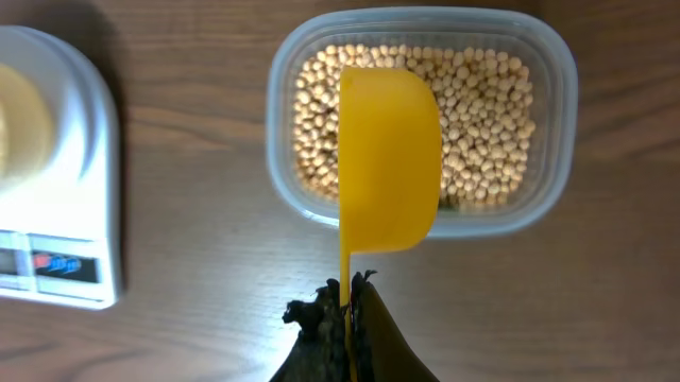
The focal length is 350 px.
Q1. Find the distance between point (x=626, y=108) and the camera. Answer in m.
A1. I'd estimate 0.232 m.

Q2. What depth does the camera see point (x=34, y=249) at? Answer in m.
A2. Estimated at 0.281 m.

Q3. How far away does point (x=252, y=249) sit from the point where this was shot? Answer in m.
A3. 0.277 m from the camera.

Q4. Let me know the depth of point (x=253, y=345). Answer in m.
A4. Somewhere near 0.286 m.

